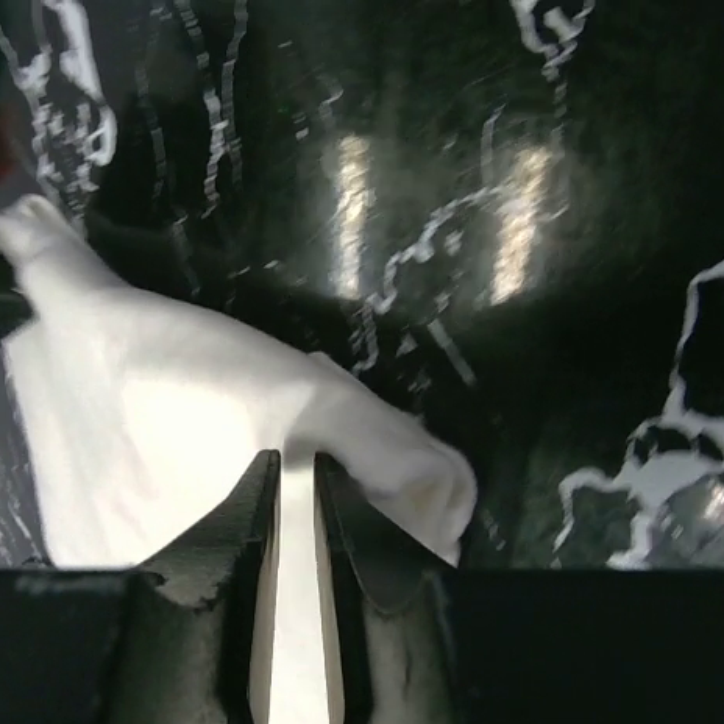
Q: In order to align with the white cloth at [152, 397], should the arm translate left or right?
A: Left, I think.
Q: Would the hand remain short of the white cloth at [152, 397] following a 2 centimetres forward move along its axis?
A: Yes
